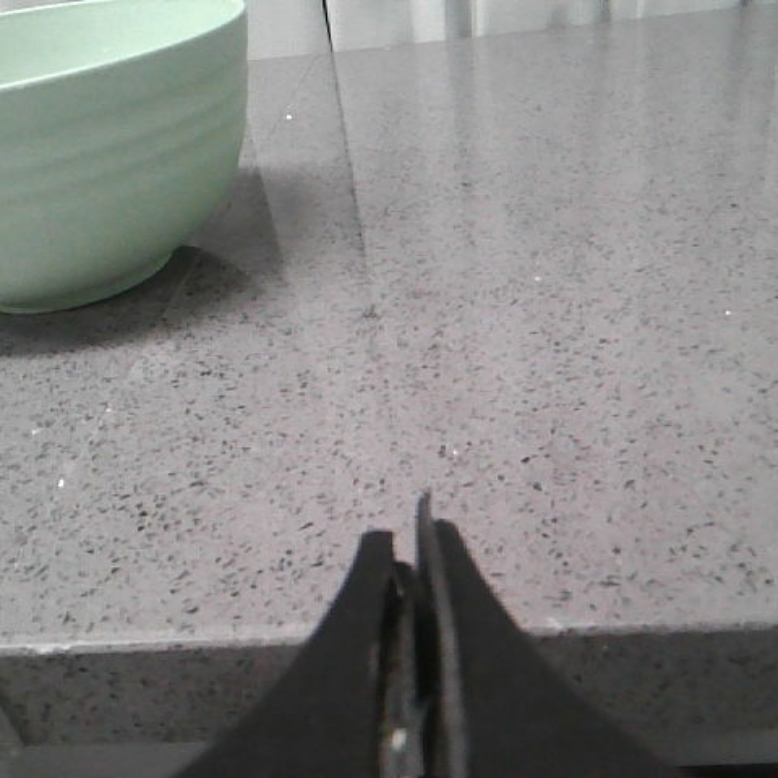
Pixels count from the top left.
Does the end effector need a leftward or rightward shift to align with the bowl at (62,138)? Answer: Looks like left.
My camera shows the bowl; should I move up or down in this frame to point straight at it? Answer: Up in the wrist-cam view.
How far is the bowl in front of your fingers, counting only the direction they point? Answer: 16.4 cm ahead.
